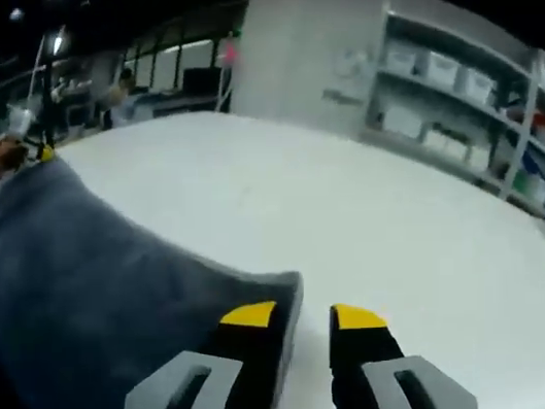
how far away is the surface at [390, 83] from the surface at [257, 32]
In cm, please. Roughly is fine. Approximately 167 centimeters.
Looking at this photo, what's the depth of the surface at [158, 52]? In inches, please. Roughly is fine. Approximately 139 inches.
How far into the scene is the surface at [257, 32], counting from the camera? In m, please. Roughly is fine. Approximately 2.02 meters.
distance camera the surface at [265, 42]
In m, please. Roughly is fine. Approximately 2.06 meters.
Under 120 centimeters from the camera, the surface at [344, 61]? No.
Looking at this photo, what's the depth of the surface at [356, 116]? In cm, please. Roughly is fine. Approximately 211 centimeters.
